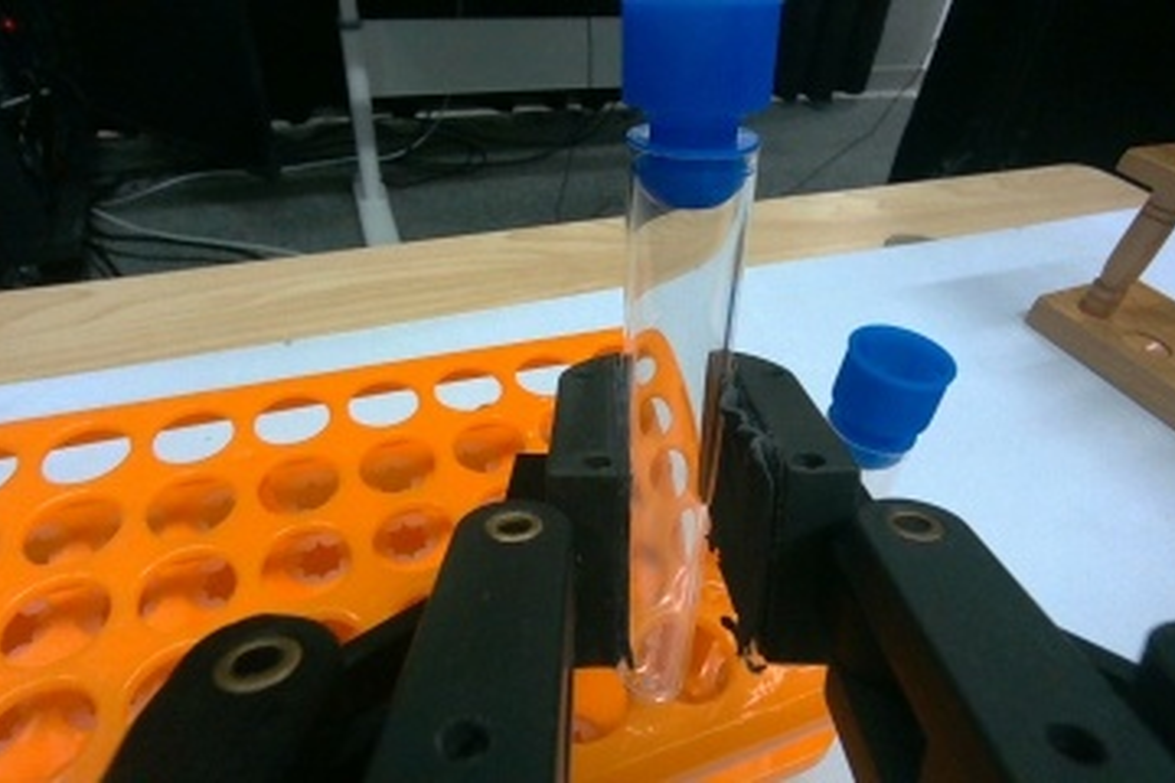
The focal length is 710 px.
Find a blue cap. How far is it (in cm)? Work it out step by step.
Position in the image: (895, 376)
Endpoints: (839, 371), (928, 419)
Apparent span = sqrt((928 - 839)**2 + (419 - 371)**2) = 101 px
Physical span ~ 1.5 cm
Distance = focal length * physical span / apparent span = 710 * 1.5 / 101 = 10.5 cm
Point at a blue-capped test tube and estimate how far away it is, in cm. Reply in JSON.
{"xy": [696, 40], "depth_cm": 5.6}
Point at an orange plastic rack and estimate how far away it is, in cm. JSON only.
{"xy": [125, 526], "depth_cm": 15.0}
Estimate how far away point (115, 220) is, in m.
1.481
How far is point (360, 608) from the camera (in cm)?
14.1
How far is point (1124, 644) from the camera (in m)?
0.207
